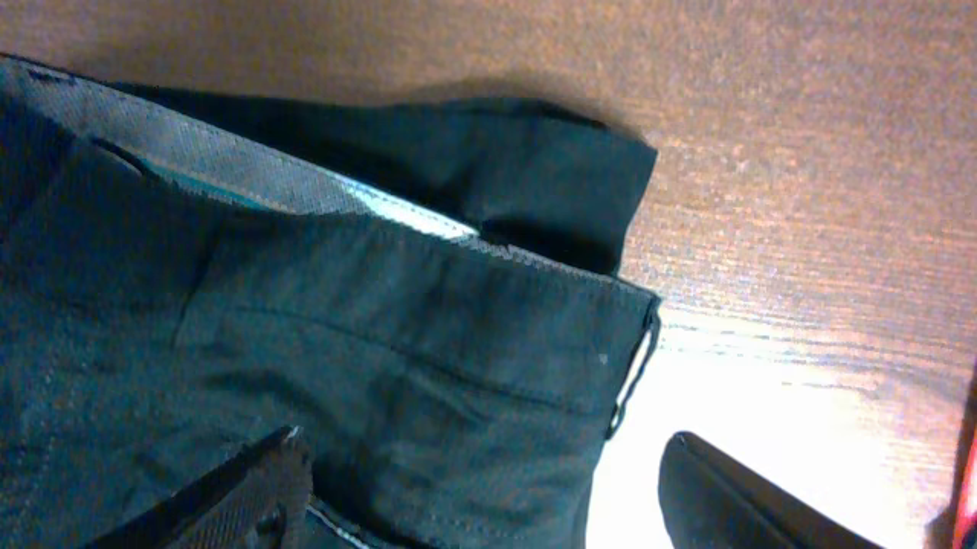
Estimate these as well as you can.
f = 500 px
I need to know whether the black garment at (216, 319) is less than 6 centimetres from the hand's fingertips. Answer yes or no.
no

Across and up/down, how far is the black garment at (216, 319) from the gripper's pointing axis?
left by 10.2 centimetres, down by 2.2 centimetres

